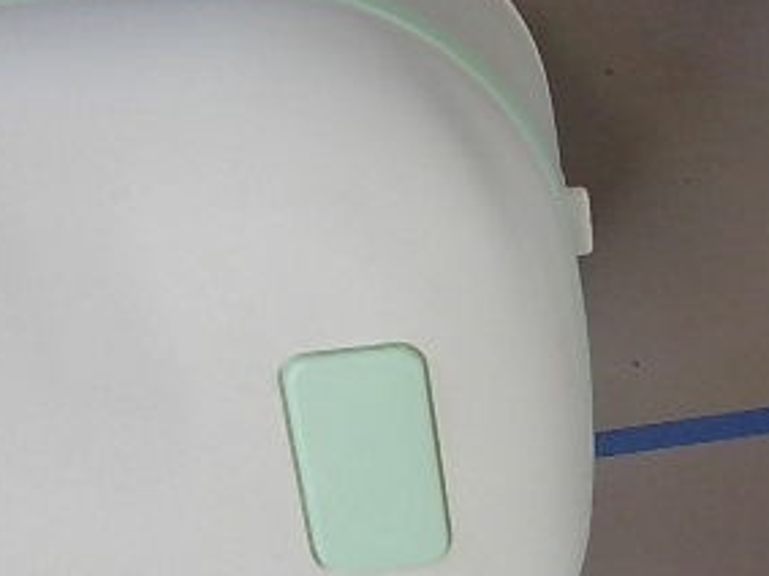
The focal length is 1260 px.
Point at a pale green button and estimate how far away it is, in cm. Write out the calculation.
Location: (362, 436)
Edge pixels: (298, 470), (435, 448)
Span in pixels = sqrt((435 - 298)**2 + (470 - 448)**2) = 139 px
True span ~ 2.5 cm
Distance from the camera = focal length * true span / span in pixels = 1260 * 2.5 / 139 = 22.7 cm
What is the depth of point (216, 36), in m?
0.212
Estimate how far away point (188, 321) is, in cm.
21.4
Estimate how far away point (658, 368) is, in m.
0.421
